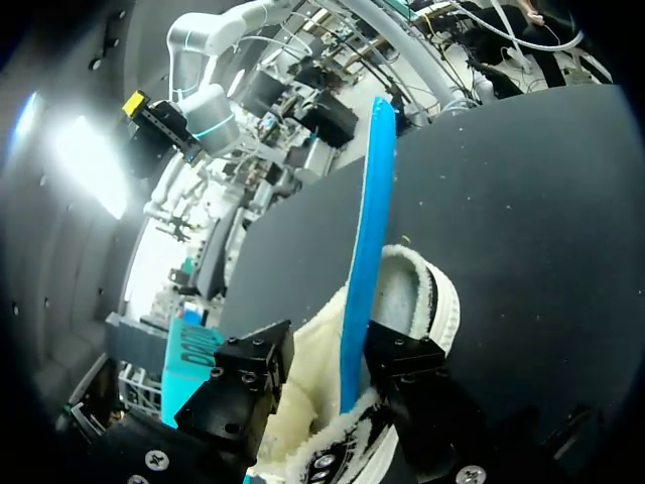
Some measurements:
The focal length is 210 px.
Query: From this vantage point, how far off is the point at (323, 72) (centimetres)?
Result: 294 centimeters
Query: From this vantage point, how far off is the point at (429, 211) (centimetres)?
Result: 18 centimeters
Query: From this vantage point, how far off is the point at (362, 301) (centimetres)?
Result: 7 centimeters
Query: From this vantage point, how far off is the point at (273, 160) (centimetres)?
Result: 203 centimeters
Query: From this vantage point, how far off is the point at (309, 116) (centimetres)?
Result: 182 centimeters
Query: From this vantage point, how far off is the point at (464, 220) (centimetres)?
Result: 15 centimeters
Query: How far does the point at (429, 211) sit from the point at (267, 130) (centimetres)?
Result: 242 centimeters
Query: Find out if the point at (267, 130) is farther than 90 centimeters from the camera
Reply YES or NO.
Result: YES
